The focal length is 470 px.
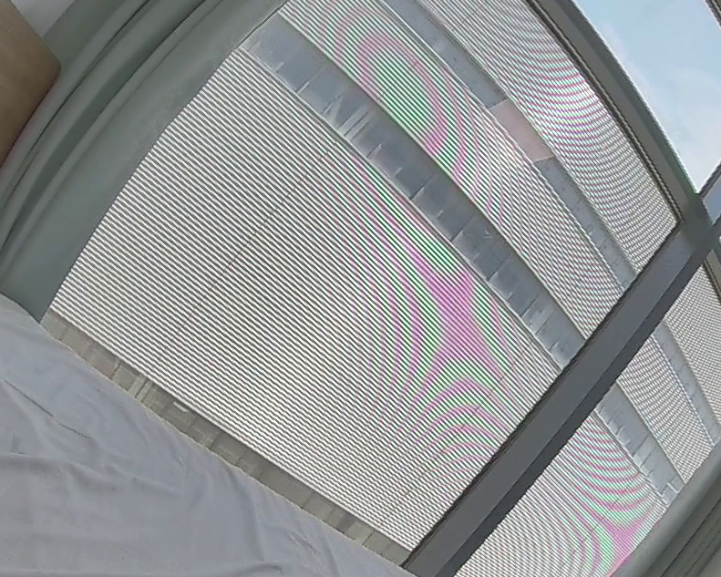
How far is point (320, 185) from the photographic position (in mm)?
1285

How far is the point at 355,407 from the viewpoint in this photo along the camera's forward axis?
1326 mm

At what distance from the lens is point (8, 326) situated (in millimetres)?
842

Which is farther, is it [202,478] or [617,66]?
[617,66]

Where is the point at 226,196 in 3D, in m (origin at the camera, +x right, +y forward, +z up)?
(-0.333, 1.218, 0.240)

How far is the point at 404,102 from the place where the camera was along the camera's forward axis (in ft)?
4.407

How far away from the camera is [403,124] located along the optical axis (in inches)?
52.93

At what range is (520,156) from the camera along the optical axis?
4.751ft

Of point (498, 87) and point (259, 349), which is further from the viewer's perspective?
point (498, 87)

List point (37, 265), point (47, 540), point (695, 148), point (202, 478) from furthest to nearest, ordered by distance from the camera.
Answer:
1. point (695, 148)
2. point (37, 265)
3. point (202, 478)
4. point (47, 540)

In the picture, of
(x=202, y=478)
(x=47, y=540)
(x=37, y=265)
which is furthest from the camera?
(x=37, y=265)

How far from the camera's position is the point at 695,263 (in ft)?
4.924

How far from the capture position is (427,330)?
54.52 inches

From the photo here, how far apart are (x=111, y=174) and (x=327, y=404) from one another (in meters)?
0.792

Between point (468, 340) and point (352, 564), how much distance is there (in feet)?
2.458

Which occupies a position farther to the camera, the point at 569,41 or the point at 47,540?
the point at 569,41

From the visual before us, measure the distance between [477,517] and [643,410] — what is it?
76.3 centimetres

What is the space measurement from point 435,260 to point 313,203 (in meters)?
0.377

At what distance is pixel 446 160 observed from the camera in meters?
1.382

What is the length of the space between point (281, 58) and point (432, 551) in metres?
1.518

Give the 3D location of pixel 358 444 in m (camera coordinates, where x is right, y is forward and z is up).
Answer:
(-0.008, 1.333, -0.449)

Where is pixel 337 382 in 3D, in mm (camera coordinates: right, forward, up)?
(-65, 1308, -257)

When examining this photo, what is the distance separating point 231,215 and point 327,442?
0.668 meters
